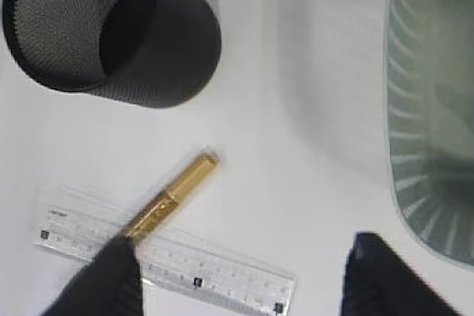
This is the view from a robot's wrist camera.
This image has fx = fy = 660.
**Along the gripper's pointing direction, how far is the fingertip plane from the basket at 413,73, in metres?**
0.222 m or so.

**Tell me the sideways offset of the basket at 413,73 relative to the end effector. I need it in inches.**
3.7 in to the right, more or less.

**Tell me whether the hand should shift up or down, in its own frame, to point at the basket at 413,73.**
Shift down.

